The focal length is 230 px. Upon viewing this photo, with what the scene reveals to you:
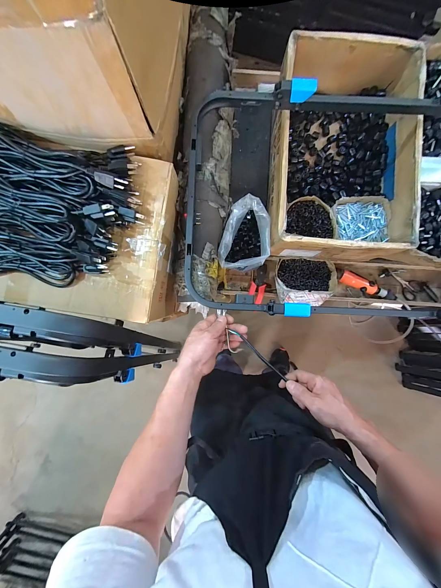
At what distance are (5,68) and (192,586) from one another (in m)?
0.65

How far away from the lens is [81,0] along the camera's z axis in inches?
10.06

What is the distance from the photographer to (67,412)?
1438mm

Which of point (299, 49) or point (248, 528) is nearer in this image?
point (248, 528)

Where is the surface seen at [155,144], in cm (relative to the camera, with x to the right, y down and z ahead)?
(-13.7, -31.5, 48.9)

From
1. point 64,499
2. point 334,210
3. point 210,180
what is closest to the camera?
point 210,180

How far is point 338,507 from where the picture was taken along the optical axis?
25.8 centimetres

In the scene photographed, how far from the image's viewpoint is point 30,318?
36.0cm

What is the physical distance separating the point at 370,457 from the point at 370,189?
2.291 feet

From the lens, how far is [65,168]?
426mm

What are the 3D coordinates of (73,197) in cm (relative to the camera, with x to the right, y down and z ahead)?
(-27.7, -18.1, 43.7)

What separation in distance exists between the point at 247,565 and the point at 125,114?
0.62 metres

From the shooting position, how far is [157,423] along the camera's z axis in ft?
1.30

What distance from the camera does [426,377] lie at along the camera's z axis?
120.4cm

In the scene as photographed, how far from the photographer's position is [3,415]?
54.42 inches

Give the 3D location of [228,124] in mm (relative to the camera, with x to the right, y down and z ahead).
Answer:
(19, -412, 565)

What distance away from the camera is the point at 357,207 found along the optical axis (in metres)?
0.68

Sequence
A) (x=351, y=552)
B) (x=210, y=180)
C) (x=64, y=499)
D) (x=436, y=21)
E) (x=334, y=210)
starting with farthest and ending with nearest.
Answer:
(x=64, y=499) > (x=436, y=21) > (x=334, y=210) > (x=210, y=180) > (x=351, y=552)

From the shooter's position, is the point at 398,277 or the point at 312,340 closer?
the point at 398,277

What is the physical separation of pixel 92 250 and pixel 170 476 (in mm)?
412

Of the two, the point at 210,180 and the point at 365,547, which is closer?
the point at 365,547

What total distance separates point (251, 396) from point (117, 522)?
44.0cm

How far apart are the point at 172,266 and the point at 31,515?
184.6 centimetres
